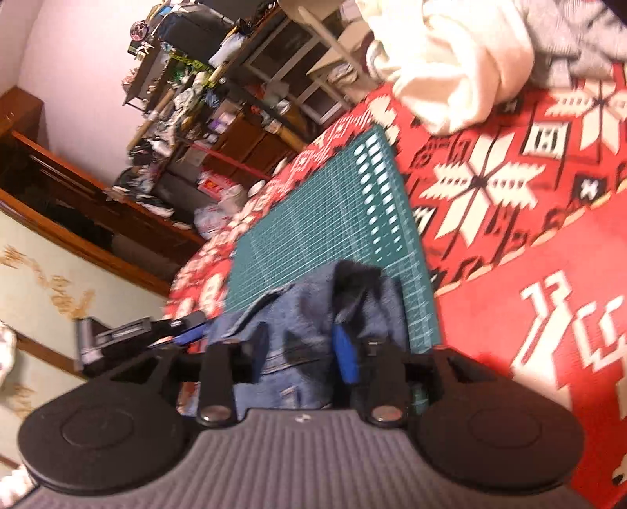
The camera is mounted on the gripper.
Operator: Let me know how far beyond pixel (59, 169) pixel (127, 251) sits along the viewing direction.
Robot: My estimate is 1094 millimeters.
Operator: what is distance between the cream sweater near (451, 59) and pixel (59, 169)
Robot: Looks like 2690 millimeters.
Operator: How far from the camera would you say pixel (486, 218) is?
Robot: Looks like 158 millimeters.
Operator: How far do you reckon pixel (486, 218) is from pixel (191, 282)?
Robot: About 574 millimeters.
